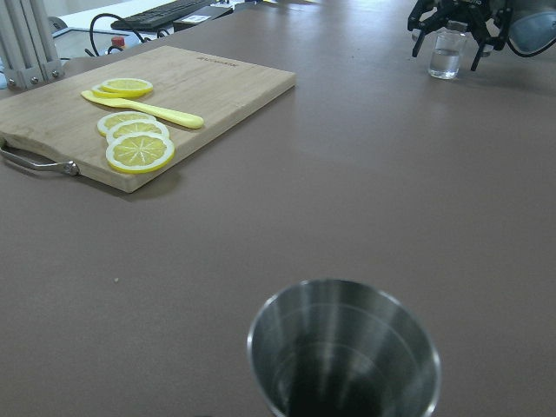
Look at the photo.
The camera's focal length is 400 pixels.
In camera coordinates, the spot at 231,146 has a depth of 16.7 inches.
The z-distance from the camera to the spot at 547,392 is 8.5 inches.
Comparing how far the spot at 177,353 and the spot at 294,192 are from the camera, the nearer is the spot at 177,353.
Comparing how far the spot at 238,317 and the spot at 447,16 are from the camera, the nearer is the spot at 238,317.
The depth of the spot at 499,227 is 13.1 inches.
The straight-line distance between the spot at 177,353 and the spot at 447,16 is 25.3 inches.
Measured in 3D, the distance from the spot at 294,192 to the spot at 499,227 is 6.8 inches.
